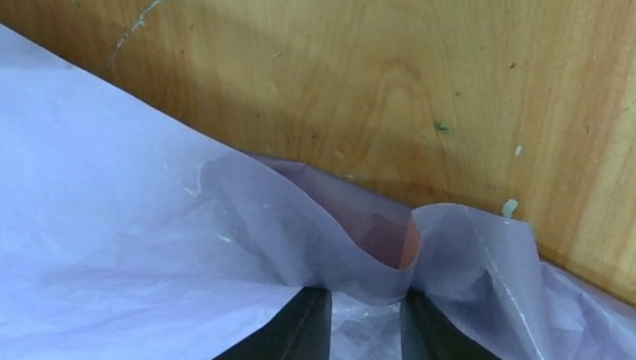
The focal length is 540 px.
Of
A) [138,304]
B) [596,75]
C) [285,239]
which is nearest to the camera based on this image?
[596,75]

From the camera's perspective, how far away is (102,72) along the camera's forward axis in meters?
0.150

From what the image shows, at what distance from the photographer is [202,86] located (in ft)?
0.460

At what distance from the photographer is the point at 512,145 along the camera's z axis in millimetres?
117

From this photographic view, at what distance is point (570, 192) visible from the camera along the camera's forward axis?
0.116 metres

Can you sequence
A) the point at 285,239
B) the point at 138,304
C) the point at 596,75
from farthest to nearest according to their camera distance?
1. the point at 138,304
2. the point at 285,239
3. the point at 596,75

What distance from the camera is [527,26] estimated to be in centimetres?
10.5

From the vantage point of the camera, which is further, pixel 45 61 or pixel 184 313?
pixel 184 313

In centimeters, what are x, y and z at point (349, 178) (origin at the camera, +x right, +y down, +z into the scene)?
(0.8, 0.0, 13.7)

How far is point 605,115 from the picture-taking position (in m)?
0.106

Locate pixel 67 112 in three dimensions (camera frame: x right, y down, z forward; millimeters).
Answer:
(-51, -14, 116)

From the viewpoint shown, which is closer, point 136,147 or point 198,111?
point 136,147

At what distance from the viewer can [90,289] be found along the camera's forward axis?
0.142 metres

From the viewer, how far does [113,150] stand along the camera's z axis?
0.384 feet

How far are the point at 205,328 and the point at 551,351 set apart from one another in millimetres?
91

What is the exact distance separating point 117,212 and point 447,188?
7.6 cm

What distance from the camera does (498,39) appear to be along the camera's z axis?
10.8 cm

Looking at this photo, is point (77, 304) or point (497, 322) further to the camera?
point (77, 304)

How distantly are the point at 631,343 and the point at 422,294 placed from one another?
4.9 centimetres

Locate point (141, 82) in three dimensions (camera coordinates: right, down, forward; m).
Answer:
(-0.046, -0.025, 0.147)

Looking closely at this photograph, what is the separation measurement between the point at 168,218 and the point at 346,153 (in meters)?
0.044

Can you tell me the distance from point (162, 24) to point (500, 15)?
79 millimetres
